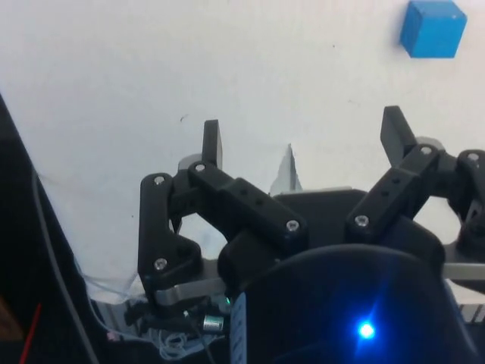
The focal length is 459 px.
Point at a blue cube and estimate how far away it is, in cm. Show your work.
Position in the image: (433, 28)
Endpoints: (400, 29), (464, 29)
Size in pixels = 464 − 400 = 64 px
Real size ≈ 7.3 cm
Depth = focal length × real size / size in pixels = 459 × 7.3 / 64 = 52.4 cm
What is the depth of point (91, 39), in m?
0.554
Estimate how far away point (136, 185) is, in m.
0.711
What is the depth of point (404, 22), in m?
0.548
